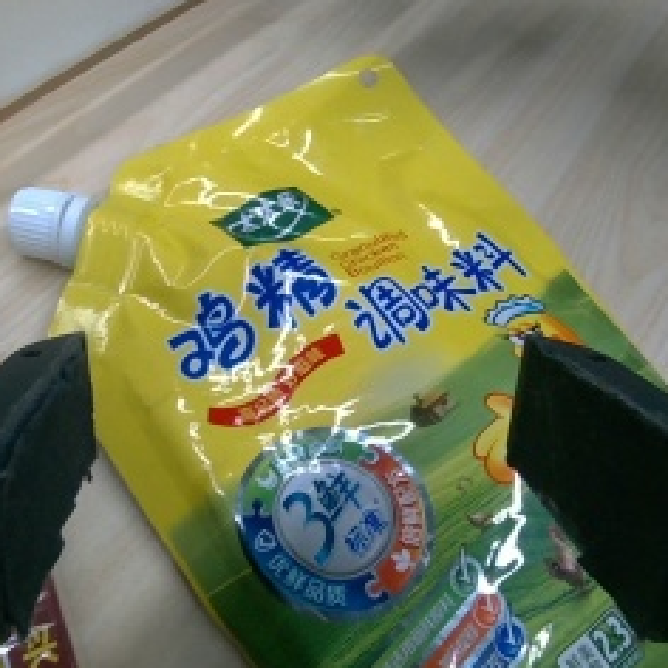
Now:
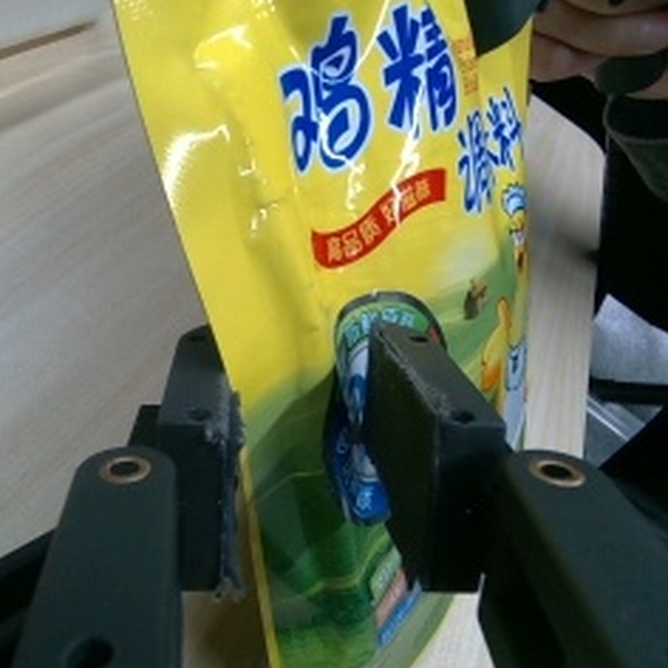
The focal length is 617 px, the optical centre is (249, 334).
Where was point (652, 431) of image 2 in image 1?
out of view
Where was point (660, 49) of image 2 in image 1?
out of view
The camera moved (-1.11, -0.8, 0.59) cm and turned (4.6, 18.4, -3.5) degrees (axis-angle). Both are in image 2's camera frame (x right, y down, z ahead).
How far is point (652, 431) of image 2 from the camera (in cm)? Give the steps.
In image 1: out of view, so can't triangulate
Depth ≈ 48.3 cm
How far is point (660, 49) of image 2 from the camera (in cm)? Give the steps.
In image 1: out of view, so can't triangulate
Depth ≈ 19.8 cm
